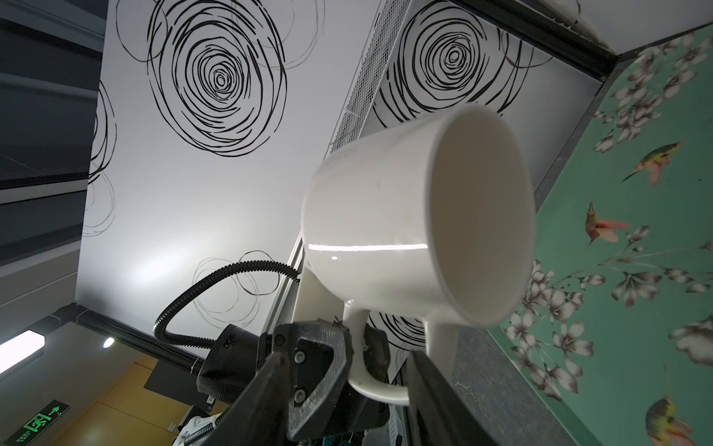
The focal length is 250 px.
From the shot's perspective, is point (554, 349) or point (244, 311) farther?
point (244, 311)

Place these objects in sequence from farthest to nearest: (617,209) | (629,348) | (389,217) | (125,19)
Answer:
(125,19) → (617,209) → (629,348) → (389,217)

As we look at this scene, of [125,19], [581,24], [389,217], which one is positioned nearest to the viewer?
[389,217]

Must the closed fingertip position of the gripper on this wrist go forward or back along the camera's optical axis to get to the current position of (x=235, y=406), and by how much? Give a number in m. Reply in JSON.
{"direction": "back", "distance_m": 0.028}

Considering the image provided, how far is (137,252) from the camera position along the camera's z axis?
0.655 meters

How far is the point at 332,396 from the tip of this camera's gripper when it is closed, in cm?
5.7

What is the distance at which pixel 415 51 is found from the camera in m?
0.490

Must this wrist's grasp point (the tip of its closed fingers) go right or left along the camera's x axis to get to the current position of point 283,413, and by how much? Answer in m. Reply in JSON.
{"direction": "left", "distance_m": 0.021}

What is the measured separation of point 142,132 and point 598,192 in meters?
0.877

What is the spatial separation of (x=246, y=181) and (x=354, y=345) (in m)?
0.530

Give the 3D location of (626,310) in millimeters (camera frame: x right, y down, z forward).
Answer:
(305, 91, 273)

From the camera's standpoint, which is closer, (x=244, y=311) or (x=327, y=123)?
(x=327, y=123)

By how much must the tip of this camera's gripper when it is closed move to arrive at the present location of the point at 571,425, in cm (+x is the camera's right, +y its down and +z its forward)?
(24.4, 15.7, 17.6)

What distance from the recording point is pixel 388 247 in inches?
3.46

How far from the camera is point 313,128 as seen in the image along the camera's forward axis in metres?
0.540

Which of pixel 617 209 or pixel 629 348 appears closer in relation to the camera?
pixel 629 348

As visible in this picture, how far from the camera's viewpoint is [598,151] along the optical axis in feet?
1.247

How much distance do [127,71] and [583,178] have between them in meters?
0.901

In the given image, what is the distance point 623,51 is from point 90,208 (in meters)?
1.186

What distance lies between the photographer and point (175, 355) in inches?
28.40

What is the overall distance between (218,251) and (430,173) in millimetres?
664

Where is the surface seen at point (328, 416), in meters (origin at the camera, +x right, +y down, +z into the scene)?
(-0.011, 0.103, 0.140)

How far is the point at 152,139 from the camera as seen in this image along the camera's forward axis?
1.897ft

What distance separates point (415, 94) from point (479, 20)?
0.162m

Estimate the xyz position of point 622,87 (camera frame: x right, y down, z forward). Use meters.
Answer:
(0.422, -0.194, 0.384)

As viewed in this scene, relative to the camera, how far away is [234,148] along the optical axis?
56.6 cm

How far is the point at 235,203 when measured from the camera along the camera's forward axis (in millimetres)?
597
